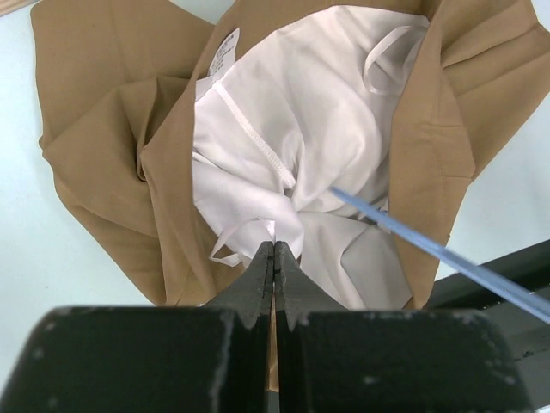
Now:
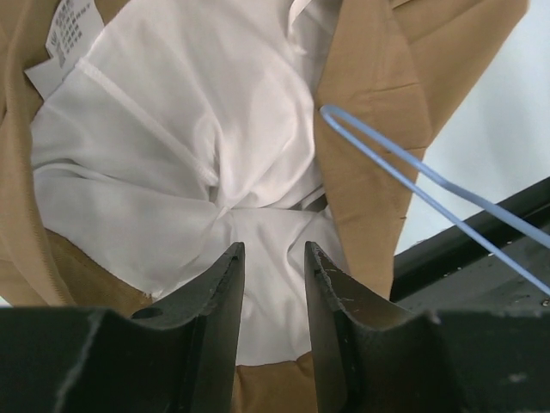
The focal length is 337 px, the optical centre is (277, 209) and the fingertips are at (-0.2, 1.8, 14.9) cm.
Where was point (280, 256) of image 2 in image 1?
[335, 258]
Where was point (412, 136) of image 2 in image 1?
[460, 167]
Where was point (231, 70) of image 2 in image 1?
[315, 100]
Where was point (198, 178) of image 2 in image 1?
[279, 180]
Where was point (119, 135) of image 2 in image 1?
[230, 138]
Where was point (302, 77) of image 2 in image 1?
[370, 110]
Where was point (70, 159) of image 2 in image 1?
[196, 149]
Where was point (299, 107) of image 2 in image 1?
[364, 133]
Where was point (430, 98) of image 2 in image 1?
[474, 140]
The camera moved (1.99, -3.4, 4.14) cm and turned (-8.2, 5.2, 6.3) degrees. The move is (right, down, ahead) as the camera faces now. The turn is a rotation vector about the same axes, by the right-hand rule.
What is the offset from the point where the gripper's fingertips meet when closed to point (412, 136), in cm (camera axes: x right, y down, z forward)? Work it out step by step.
Same point in image 1: (460, 167)
Lens distortion: small
With the camera's turn undone = (460, 167) rotated by (8.2, -5.2, -6.3) degrees = (419, 102)
Disparity in y = 102 - 136 = -34 px
Pixels from centre = 102 - 209 = -107 px
Depth = (focal length × move down - pixels from centre × move ahead) / disparity = (337 × (-3.4) - (-107) × 4.14) / (-34) = (-1145.8 - (-442.98)) / (-34) = -702.82 / (-34) = 20.7 cm
Right of the camera = (x - centre x) × depth / focal length = (412 - 277) × 20.7 / 337 = 8.3 cm
Down from the camera = (y - centre y) × depth / focal length = (136 - 209) × 20.7 / 337 = -4.5 cm
Offset = (right, down, depth) - fingertips = (8.3, -4.5, 20.7) - (-0.2, 1.8, 14.9) = (8.5, -6.3, 5.8) cm
Between the fingers? no
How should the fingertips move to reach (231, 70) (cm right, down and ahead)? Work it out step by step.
Same point in image 1: (315, 100)
Lens distortion: small
With the camera's turn undone = (315, 100) rotated by (8.2, -5.2, -6.3) degrees = (270, 42)
Disparity in x = 270 - 231 = 39 px
Pixels from centre = 270 - 277 = -7 px
Depth = (focal length × move right - pixels from centre × move ahead) / disparity = (337 × 1.99 - (-7) × 4.14) / 39 = (670.63 - (-28.98)) / 39 = 699.61 / 39 = 17.9 cm
Right of the camera = (x - centre x) × depth / focal length = (231 - 277) × 17.9 / 337 = -2.4 cm
Down from the camera = (y - centre y) × depth / focal length = (70 - 209) × 17.9 / 337 = -7.4 cm
Offset = (right, down, depth) - fingertips = (-2.4, -7.4, 17.9) - (-0.2, 1.8, 14.9) = (-2.2, -9.2, 3.0) cm
Between the fingers? no
